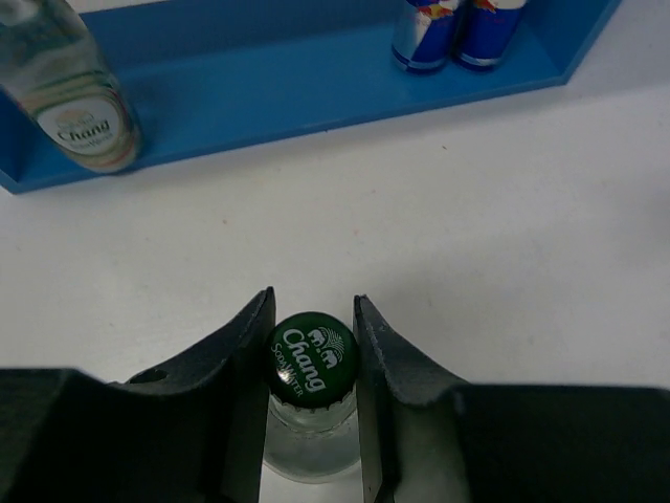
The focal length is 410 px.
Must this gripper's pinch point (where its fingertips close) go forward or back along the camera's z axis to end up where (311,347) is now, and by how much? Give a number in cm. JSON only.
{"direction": "back", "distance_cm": 5.5}

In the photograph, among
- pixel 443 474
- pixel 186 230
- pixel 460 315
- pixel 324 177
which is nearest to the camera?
pixel 443 474

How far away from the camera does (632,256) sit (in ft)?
1.055

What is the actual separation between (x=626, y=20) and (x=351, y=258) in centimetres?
41.1

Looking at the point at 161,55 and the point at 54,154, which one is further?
the point at 161,55

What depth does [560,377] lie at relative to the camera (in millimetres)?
282

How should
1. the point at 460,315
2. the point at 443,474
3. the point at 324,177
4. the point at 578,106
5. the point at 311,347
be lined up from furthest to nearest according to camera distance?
1. the point at 578,106
2. the point at 324,177
3. the point at 460,315
4. the point at 311,347
5. the point at 443,474

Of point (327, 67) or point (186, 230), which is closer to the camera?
point (186, 230)

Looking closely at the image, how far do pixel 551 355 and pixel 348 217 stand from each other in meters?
0.180

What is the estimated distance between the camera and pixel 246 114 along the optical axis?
36.3 cm

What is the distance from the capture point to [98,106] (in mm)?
281

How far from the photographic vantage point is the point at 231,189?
0.340 metres

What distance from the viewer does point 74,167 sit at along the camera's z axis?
33.6 centimetres

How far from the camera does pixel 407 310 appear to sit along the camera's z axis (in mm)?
300

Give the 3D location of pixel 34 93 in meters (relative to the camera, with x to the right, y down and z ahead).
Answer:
(-0.188, -0.101, 0.254)

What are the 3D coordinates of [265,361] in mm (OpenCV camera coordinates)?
(-14, 22, 85)

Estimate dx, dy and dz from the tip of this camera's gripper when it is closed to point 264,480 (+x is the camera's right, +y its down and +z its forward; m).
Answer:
(-0.004, 0.015, -0.091)

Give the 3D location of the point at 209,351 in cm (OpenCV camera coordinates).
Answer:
(-2.6, 2.1, 8.7)

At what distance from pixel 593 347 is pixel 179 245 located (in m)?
0.316

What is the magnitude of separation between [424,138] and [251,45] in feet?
0.637

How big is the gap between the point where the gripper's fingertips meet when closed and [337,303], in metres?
0.154

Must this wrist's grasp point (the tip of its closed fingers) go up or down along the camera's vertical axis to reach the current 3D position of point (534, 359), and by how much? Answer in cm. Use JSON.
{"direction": "down", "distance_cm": 5.7}

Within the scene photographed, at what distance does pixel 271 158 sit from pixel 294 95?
68mm

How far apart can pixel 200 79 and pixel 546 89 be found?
331mm

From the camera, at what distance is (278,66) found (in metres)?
0.389

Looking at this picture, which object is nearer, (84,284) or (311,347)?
(311,347)

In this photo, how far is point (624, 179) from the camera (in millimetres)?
351
